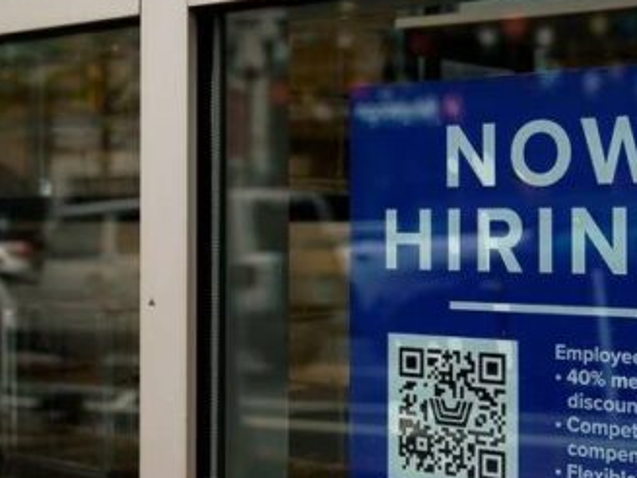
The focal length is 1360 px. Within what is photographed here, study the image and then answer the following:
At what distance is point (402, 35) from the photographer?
2.58m

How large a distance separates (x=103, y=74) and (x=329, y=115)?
81.1 inches

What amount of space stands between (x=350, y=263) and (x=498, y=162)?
1.25 feet

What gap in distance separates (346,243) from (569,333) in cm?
51

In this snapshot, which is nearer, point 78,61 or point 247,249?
point 247,249

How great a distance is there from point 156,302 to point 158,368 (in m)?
0.13

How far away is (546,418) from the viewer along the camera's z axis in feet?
7.34

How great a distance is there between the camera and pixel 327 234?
107 inches

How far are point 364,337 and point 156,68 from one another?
0.64 meters

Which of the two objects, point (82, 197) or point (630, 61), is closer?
point (630, 61)

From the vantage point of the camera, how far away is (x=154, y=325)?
2568 mm

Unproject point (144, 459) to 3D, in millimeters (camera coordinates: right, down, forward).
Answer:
(-334, 426, 2596)

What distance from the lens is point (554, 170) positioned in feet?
7.36

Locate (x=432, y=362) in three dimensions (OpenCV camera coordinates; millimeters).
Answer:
(193, 212, 2368)

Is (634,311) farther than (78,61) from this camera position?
No

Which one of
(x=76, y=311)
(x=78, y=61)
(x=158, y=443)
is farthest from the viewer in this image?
(x=76, y=311)

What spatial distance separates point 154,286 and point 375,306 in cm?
43

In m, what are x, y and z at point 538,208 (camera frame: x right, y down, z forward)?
(0.35, -0.05, 2.26)

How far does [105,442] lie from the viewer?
4.61 m

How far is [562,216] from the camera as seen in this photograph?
2238mm

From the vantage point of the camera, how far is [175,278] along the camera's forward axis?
253 cm

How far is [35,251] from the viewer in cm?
890

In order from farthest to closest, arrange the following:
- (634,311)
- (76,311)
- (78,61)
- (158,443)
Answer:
(76,311), (78,61), (158,443), (634,311)
